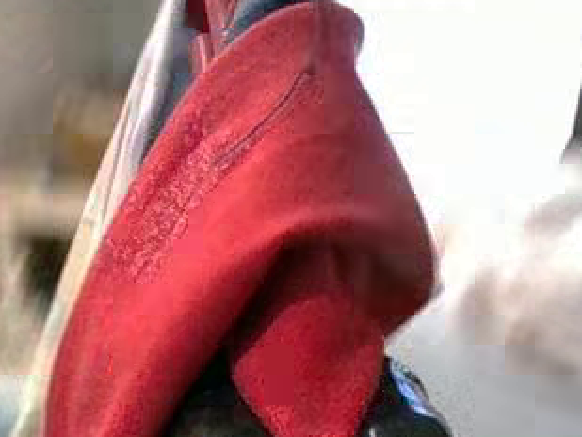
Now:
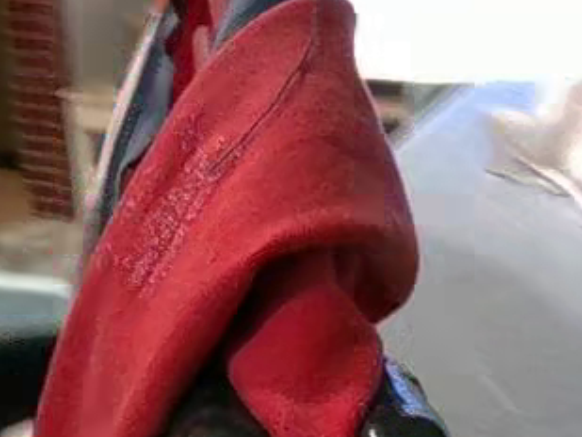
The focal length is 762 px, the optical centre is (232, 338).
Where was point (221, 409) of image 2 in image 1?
on the gripper
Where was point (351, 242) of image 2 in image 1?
on the gripper
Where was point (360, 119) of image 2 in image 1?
on the gripper
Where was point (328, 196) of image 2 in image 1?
on the gripper
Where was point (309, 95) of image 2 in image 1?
on the gripper
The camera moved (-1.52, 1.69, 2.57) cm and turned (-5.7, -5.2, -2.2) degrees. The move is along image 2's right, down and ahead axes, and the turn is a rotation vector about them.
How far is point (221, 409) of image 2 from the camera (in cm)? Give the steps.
In image 1: it moves with the camera, so can't triangulate
Depth: about 7.3 cm
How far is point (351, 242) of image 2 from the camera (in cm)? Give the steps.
In image 1: it moves with the camera, so can't triangulate
Depth: about 8.2 cm
